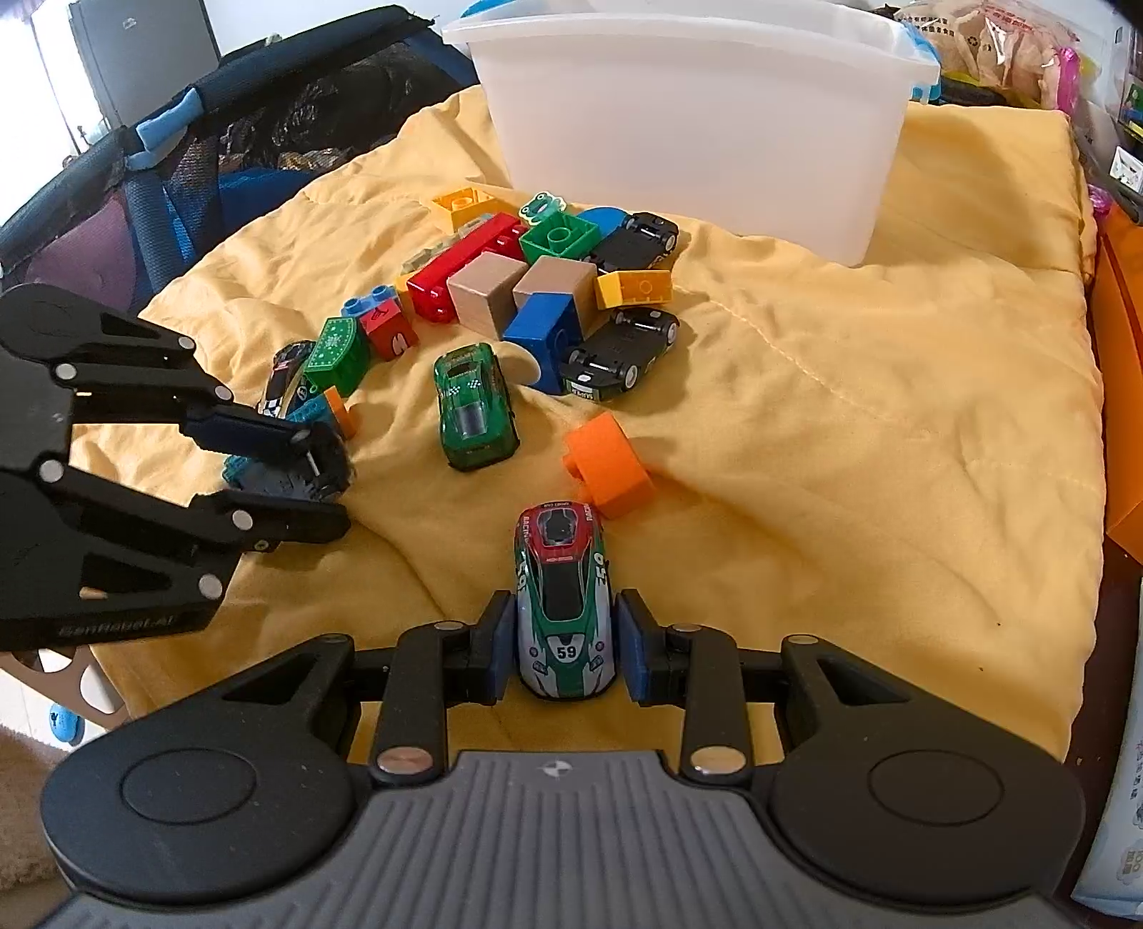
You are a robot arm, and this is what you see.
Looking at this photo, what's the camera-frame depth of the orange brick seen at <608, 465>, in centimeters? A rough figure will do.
18 cm
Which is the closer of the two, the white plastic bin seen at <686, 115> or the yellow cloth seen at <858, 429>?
The yellow cloth
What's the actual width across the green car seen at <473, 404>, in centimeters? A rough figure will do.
3 cm
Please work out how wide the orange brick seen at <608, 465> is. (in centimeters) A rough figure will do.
2 cm
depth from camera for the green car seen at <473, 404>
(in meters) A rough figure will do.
0.20 m
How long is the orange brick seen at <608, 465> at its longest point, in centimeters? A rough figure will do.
3 cm
